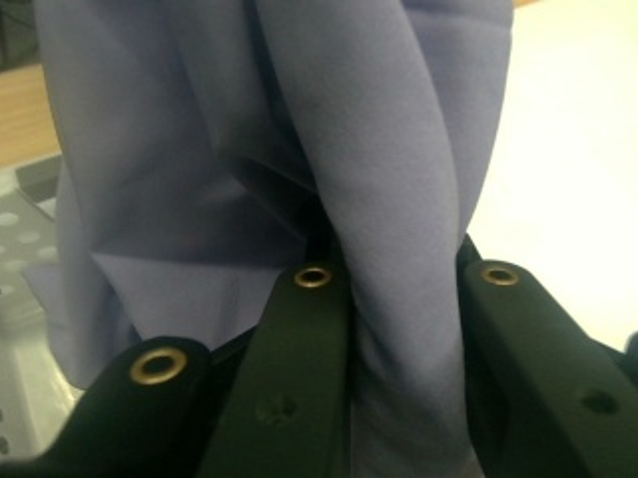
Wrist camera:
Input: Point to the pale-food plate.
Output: No pale-food plate in view, so I can't say.
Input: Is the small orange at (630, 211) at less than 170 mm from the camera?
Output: I can't answer that: there isn't a small orange in the photo.
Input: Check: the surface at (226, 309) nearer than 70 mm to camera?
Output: no
